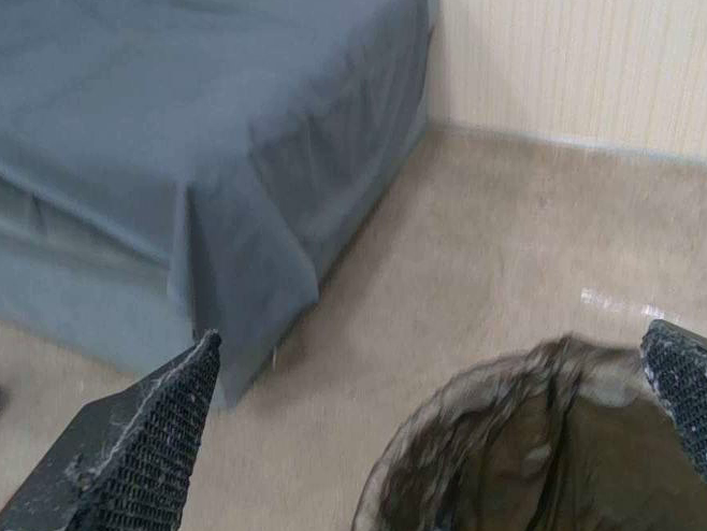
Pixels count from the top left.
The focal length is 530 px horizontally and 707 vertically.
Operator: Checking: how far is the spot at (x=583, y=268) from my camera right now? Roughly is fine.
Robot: 77 centimetres
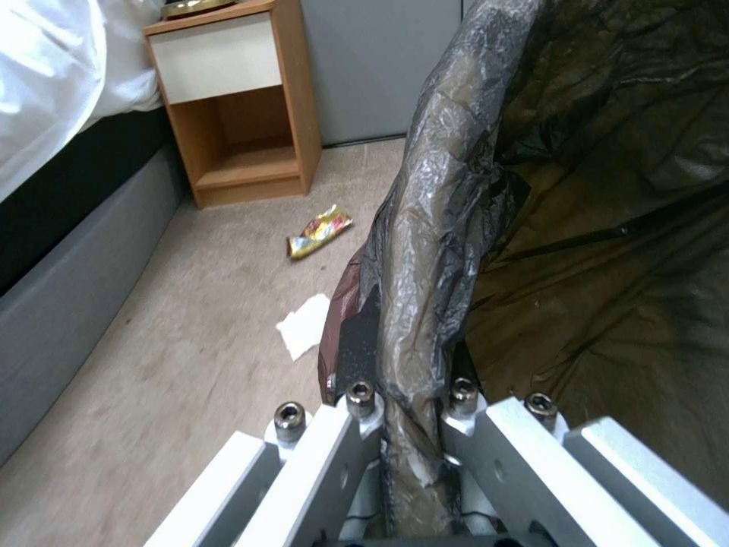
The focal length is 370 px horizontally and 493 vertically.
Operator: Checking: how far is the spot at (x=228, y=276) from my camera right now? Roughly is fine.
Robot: 89 centimetres
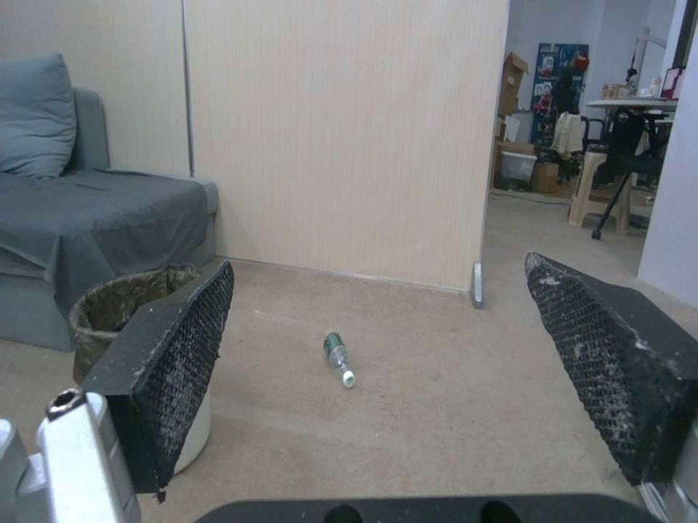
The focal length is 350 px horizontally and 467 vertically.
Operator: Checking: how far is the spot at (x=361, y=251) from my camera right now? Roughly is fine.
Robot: 146 centimetres
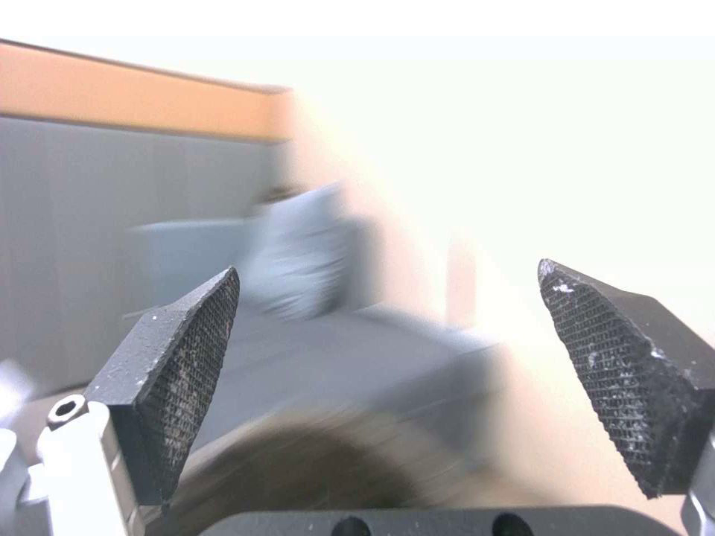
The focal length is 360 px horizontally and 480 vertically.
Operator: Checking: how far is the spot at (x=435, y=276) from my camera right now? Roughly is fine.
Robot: 106 centimetres
